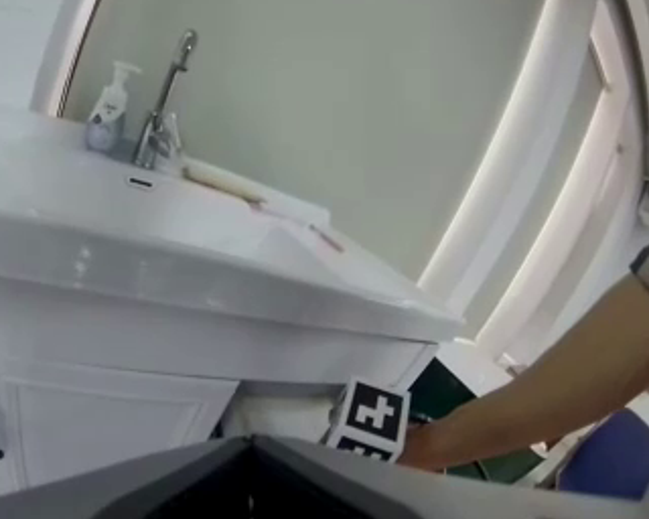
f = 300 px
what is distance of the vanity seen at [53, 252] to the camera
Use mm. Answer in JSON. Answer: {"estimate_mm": 150}
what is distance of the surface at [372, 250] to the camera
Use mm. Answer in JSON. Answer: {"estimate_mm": 1264}
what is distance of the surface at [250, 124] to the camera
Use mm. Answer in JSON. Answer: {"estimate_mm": 797}
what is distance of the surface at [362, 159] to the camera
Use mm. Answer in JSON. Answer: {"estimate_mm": 1046}
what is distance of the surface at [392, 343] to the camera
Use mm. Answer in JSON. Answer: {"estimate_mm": 439}
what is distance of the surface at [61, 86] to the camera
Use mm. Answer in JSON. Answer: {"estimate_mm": 503}
